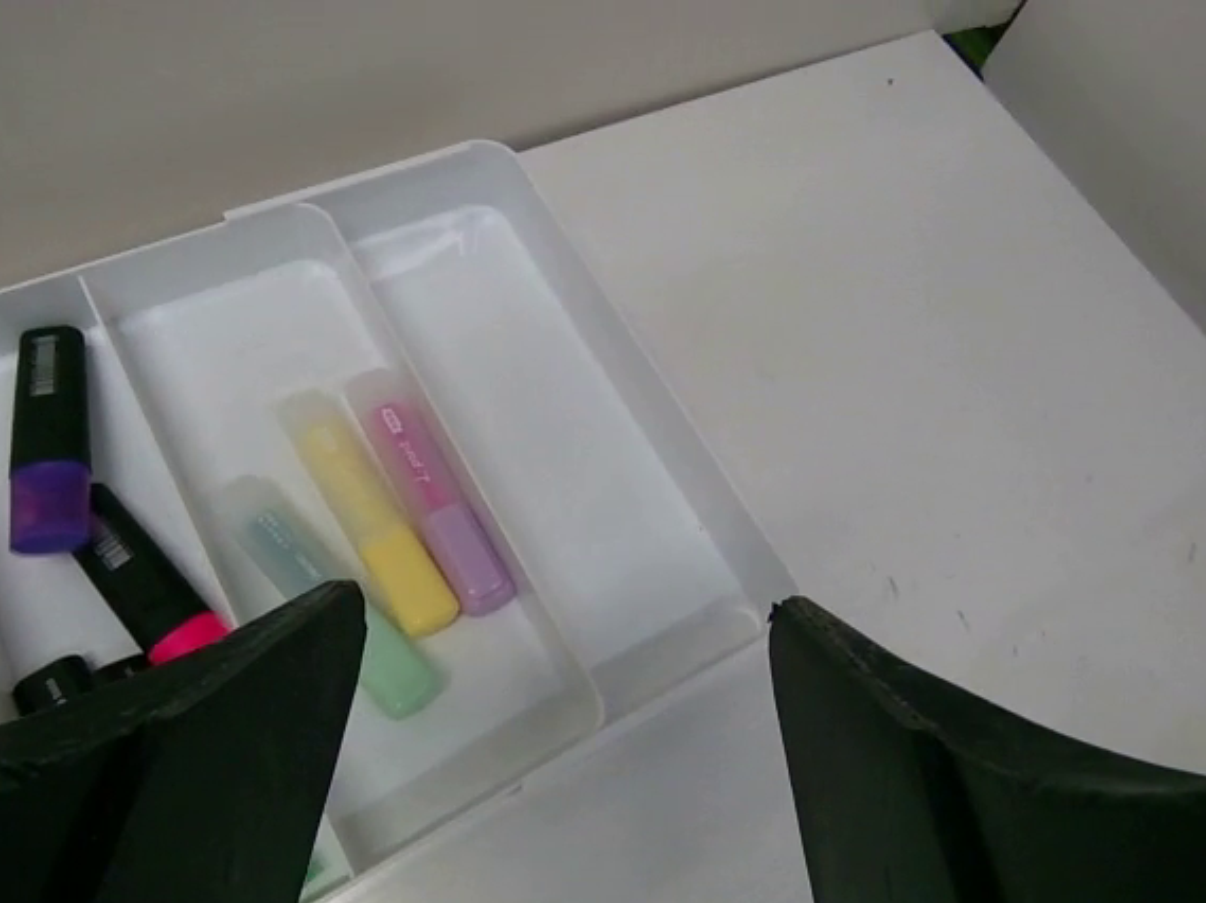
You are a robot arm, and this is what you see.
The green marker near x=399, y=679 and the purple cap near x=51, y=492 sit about 14.5 cm from each other.
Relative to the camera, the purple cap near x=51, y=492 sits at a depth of 30.4 cm.
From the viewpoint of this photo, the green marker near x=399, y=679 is 31.6 cm away.
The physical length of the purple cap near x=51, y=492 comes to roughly 3.5 cm.
